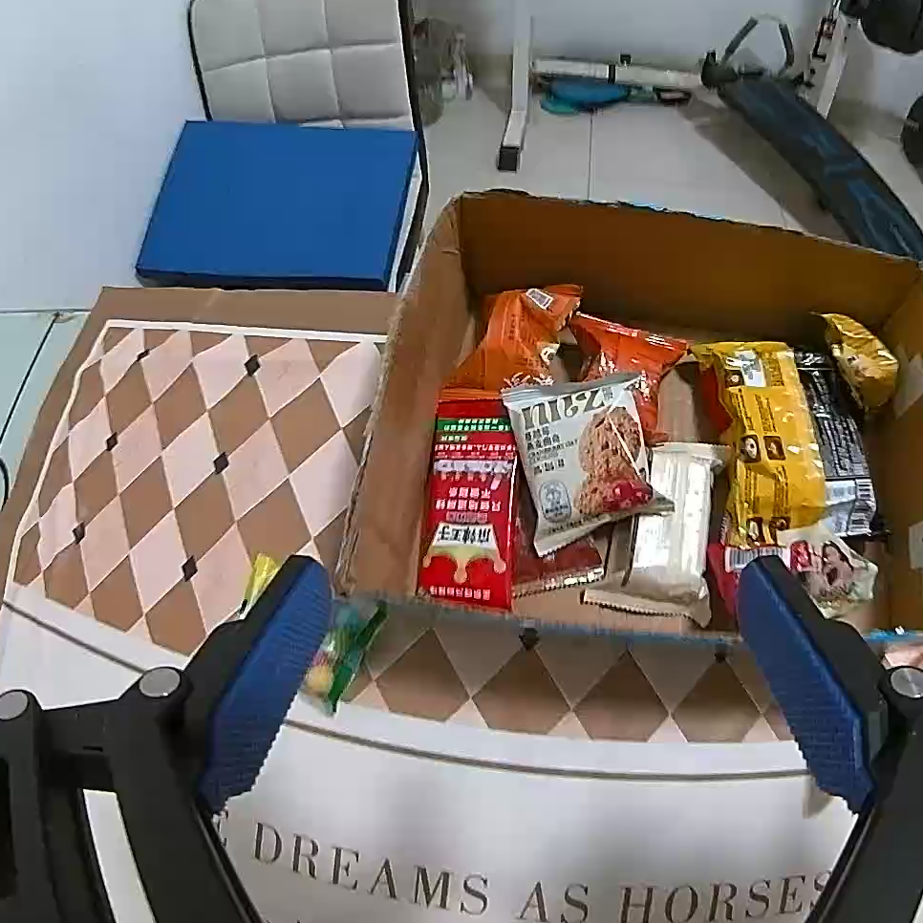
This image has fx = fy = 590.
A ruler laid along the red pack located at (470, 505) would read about 12.8cm.
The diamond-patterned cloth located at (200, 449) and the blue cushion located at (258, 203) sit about 56.5cm from each other.
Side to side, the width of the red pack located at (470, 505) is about 5.4cm.
